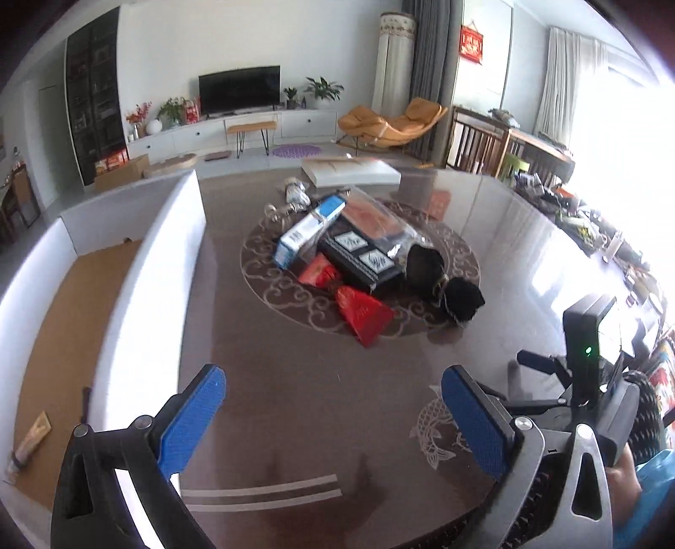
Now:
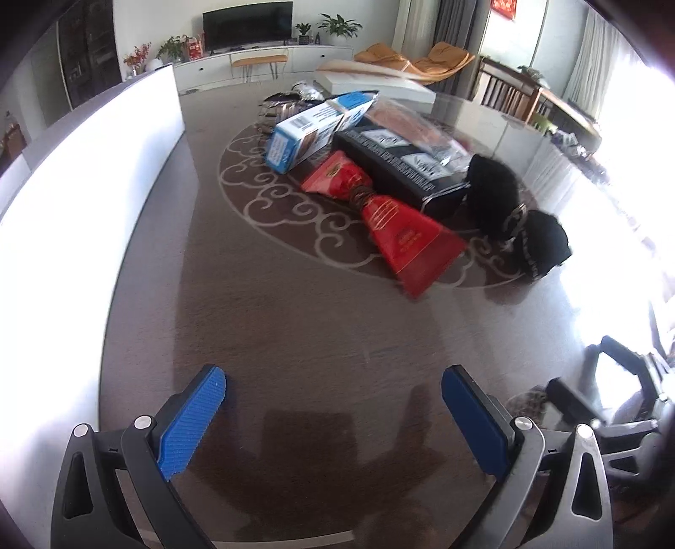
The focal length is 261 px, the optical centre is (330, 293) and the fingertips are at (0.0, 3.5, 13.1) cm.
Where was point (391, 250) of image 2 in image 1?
[352, 319]
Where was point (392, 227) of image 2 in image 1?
[352, 306]
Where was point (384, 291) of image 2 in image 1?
[349, 343]
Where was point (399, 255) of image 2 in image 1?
[357, 323]
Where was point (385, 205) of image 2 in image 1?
[347, 294]
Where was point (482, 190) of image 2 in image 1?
[416, 270]
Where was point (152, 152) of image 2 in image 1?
[190, 248]
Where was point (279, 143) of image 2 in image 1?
[282, 251]
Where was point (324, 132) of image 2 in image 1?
[311, 239]
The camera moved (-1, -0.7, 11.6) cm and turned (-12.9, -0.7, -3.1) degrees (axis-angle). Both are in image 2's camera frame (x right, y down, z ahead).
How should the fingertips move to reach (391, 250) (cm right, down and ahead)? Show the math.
In image 1: (352, 319)
Lens distortion: small
With the camera's turn undone = (352, 319) rotated by (12.9, 0.7, 3.1) degrees = (355, 261)
Parallax in x = 355 − 391 = -36 px
Pixels from centre = 355 − 330 = 25 px
Depth = (focal length × move right − pixels from centre × move ahead) ÷ parallax = (261 × (-1) − 25 × 11.6) ÷ (-36) = (-261 − 290) ÷ (-36) = -551 ÷ (-36) = 15.3 cm
Right of the camera = (x − centre x) × depth ÷ focal length = (391 − 330) × 15.3 ÷ 261 = 3.6 cm
Down from the camera = (y − centre y) × depth ÷ focal length = (250 − 293) × 15.3 ÷ 261 = -2.5 cm
From the fingertips = (right, down, depth) − fingertips = (3.6, -2.5, 15.3) − (0.0, 3.5, 13.1) = (3.6, -6.0, 2.2) cm
Is that point where the fingertips would close? no
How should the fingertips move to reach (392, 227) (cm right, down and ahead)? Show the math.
In image 1: (352, 306)
Lens distortion: small
With the camera's turn undone = (352, 306) rotated by (12.9, 0.7, 3.1) degrees = (356, 248)
Parallax in x = 356 − 392 = -36 px
Pixels from centre = 356 − 330 = 26 px
Depth = (focal length × move right − pixels from centre × move ahead) ÷ parallax = (261 × (-1) − 26 × 11.6) ÷ (-36) = (-261 − 301.6) ÷ (-36) = -562.6 ÷ (-36) = 15.6 cm
Right of the camera ≈ 3.9 cm
Down from the camera ≈ -4.1 cm
From the fingertips = (right, down, depth) − fingertips = (3.9, -4.1, 15.6) − (0.0, 3.5, 13.1) = (3.9, -7.6, 2.5) cm
Is that point where the fingertips would close? no
